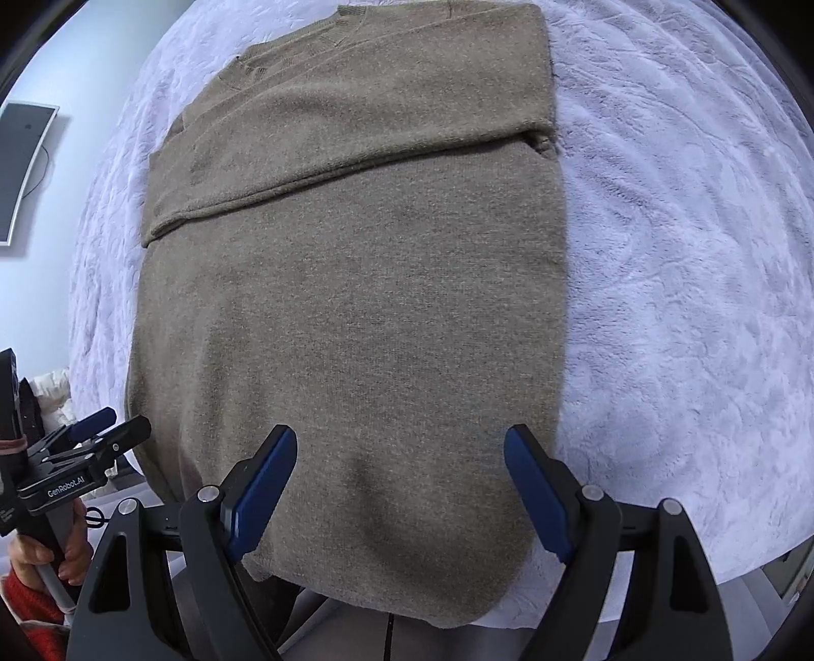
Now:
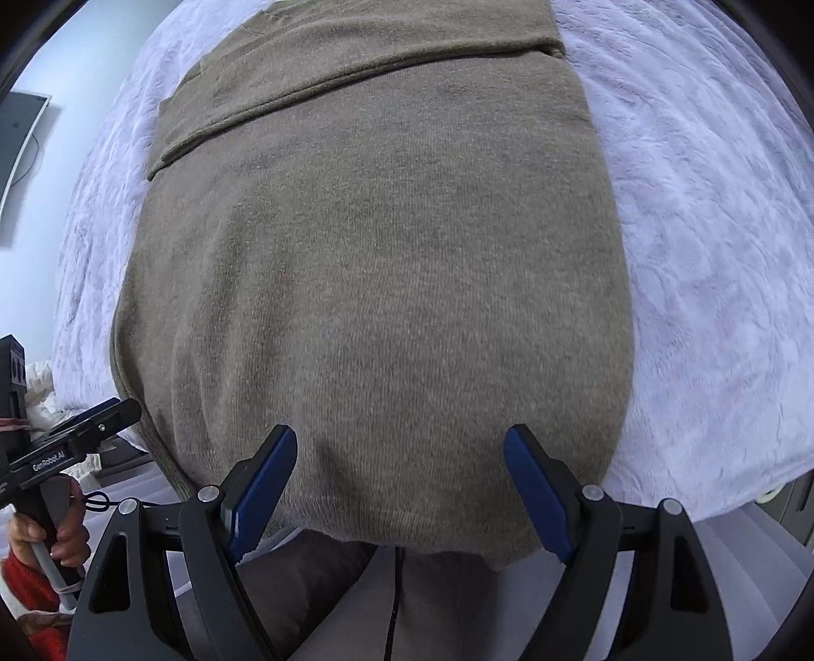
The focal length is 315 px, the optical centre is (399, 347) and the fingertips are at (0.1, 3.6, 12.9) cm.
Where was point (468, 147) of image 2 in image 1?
[415, 303]
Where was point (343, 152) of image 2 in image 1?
[299, 291]
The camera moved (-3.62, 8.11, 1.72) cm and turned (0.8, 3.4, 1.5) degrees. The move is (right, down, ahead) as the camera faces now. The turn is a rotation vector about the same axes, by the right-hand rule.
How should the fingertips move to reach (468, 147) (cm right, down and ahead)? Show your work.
Match in image 1: (415, 303)
Lens distortion: too large to triangulate
Depth by eye ≈ 13.0 cm
Right of the camera ≈ 3.4 cm
Down from the camera ≈ -9.9 cm
From the fingertips = (right, down, depth) − fingertips = (3.4, -9.9, 13.0) − (0.1, 3.6, 12.9) = (3.3, -13.5, 0.1) cm
Between the fingers? no
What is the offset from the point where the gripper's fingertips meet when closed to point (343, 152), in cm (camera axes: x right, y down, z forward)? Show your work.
Match in image 1: (299, 291)
Lens distortion: too large to triangulate
Depth by eye ≈ 15.2 cm
Right of the camera ≈ -3.2 cm
Down from the camera ≈ -11.1 cm
From the fingertips = (right, down, depth) − fingertips = (-3.2, -11.1, 15.2) − (0.1, 3.6, 12.9) = (-3.3, -14.7, 2.3) cm
Between the fingers? no
